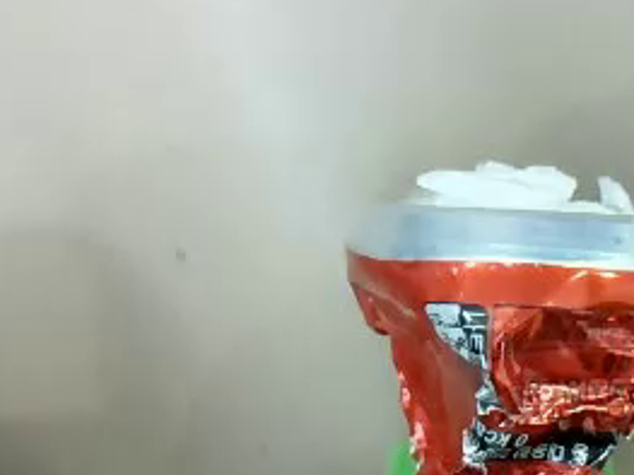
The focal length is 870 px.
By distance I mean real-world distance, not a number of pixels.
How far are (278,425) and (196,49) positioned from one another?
0.254 feet

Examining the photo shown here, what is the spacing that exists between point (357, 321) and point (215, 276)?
3.0cm

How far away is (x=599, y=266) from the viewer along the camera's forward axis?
9.7cm

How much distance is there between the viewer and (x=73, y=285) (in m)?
0.178

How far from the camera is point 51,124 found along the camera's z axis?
0.558 ft

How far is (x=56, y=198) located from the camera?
0.174 m

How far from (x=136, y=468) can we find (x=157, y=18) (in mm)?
95

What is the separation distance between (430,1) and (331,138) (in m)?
0.031

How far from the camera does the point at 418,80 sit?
0.159m

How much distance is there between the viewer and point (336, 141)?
16.4 centimetres

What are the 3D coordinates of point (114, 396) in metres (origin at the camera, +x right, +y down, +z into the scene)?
(-0.044, 0.033, 0.184)

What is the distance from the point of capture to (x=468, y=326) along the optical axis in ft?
0.331

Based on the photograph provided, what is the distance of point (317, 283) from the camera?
17.2 centimetres

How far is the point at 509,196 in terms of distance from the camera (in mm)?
110

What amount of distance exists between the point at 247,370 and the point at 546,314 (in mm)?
91

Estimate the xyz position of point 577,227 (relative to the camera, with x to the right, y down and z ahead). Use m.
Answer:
(0.030, -0.001, 0.100)

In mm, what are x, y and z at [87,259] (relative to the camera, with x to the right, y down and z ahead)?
(-47, 4, 176)

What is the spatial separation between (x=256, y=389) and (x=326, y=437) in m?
0.018
